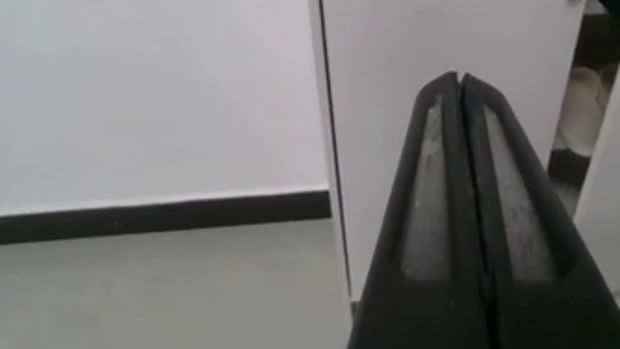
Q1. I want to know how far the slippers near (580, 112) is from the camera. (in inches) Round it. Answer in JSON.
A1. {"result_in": 25}

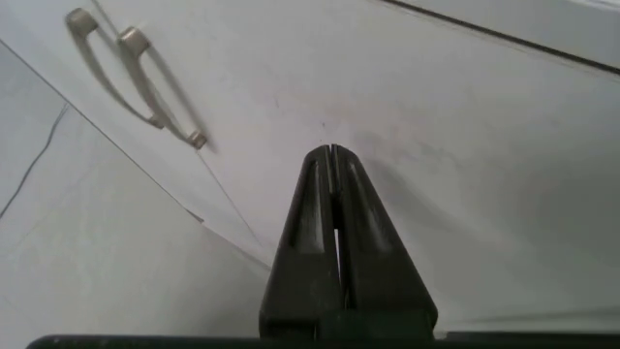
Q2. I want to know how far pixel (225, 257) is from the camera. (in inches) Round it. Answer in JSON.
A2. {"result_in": 35}

